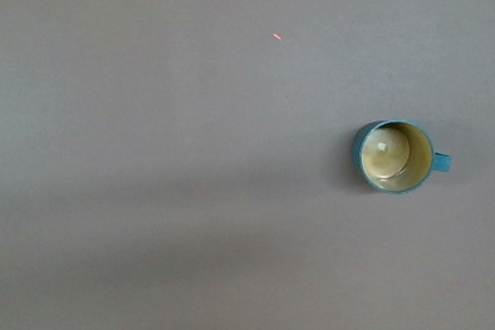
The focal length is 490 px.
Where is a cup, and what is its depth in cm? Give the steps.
Location: (396, 157)
Edge pixels: (361, 172), (428, 136)
Size in the image = √((428 − 361)² + (172 − 136)²) = 76 px
Real size ≈ 9.8 cm
Distance from the camera = focal length × real size ÷ size in the image = 490 × 9.8 ÷ 76 = 63.2 cm
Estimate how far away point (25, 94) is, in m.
0.629
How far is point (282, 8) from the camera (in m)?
0.605
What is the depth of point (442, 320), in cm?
65.2
